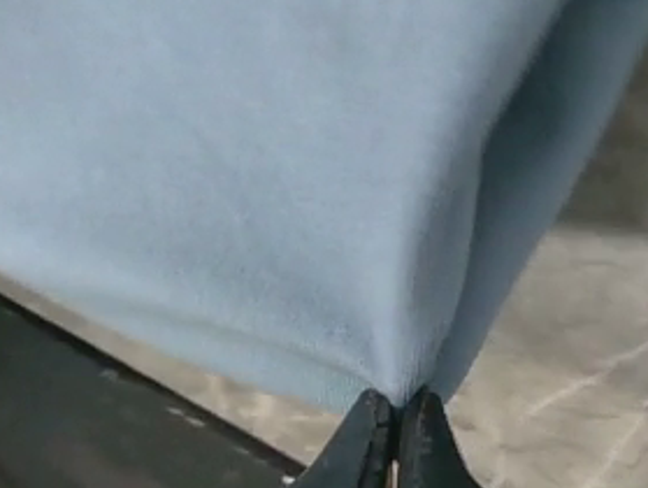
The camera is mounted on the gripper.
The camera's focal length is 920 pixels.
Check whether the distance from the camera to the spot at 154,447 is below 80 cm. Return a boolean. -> True
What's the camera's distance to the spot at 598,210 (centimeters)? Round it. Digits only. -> 21
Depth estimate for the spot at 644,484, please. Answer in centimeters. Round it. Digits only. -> 22
